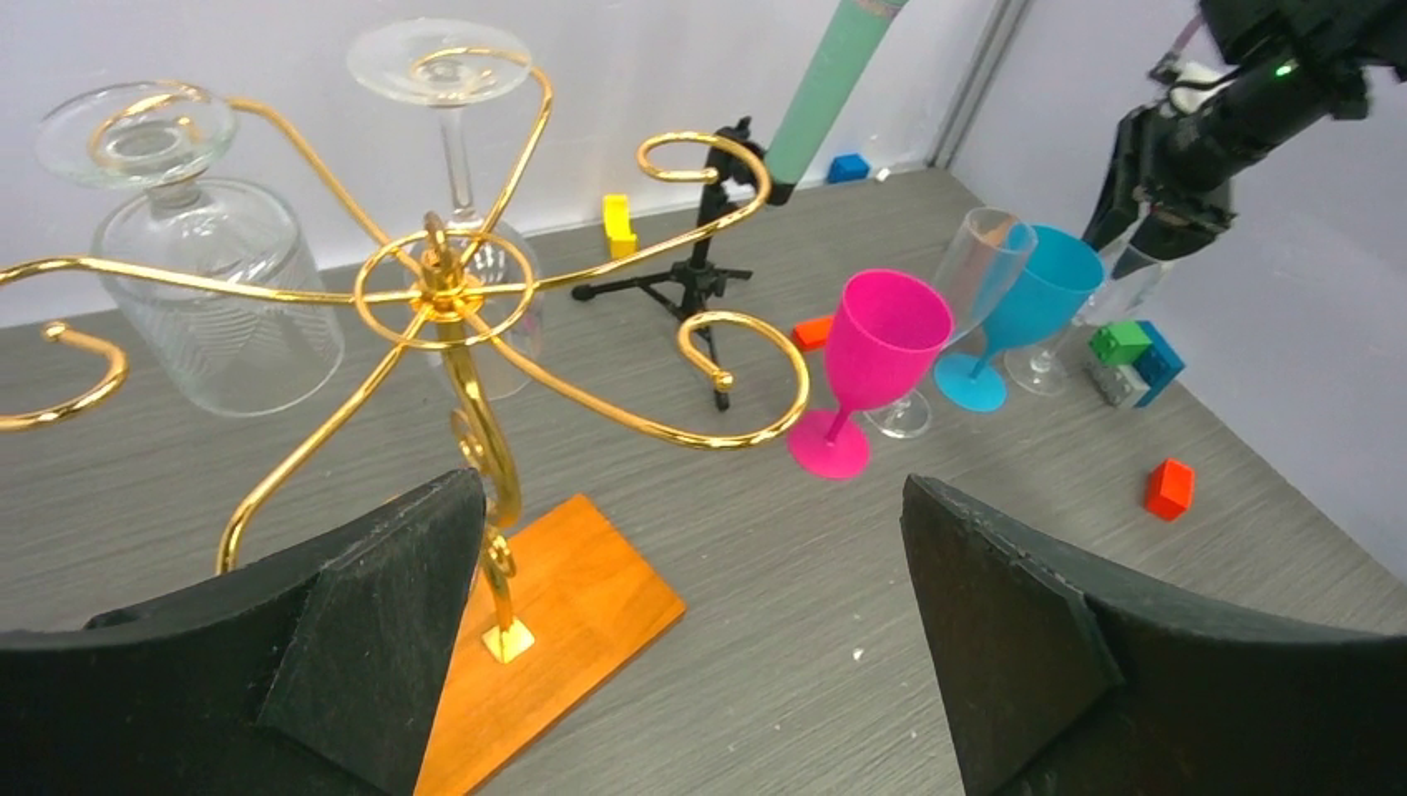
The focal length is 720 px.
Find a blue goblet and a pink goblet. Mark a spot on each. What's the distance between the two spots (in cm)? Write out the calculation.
Blue goblet: at (1062, 277), depth ~ 62.1 cm
Pink goblet: at (823, 438), depth ~ 63.2 cm
Difference in the image plane ~ 25.0 cm
Depth difference = 63.2 - 62.1 = 1.1 cm
Distance = sqrt(difference in the image plane**2 + depth difference**2) = sqrt(25.0**2 + 1.1**2) = 25.0 cm
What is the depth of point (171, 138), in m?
0.231
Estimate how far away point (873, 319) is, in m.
0.554
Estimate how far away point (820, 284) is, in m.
0.776
